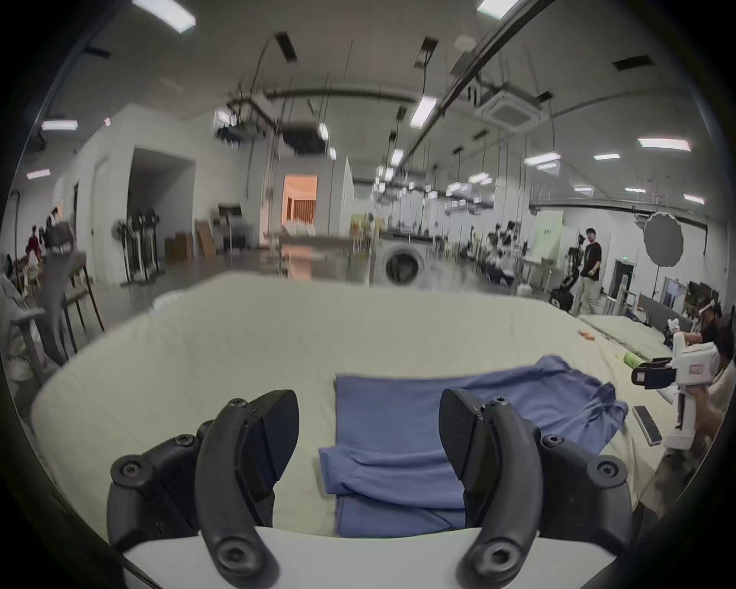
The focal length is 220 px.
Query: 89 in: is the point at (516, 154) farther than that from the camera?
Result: yes
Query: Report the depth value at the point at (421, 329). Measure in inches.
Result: 25.5 in
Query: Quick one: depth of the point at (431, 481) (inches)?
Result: 8.1 in
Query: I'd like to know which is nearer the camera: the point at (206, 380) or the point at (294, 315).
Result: the point at (206, 380)
